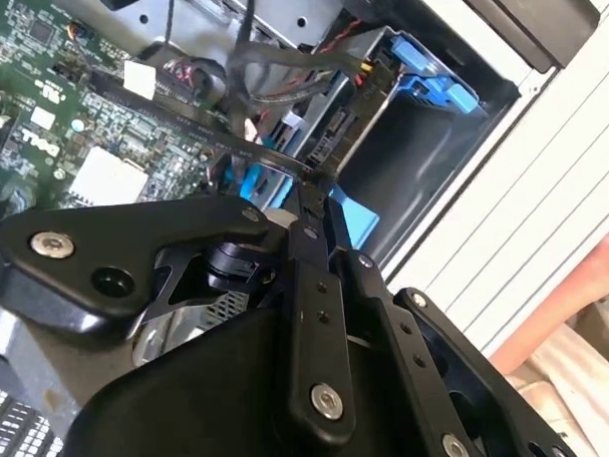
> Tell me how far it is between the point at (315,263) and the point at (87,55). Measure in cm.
26.3
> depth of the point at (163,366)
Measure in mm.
64
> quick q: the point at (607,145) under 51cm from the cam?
Yes
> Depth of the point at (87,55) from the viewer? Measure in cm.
27.4
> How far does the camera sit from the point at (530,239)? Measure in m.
0.416
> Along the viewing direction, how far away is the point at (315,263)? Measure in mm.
106
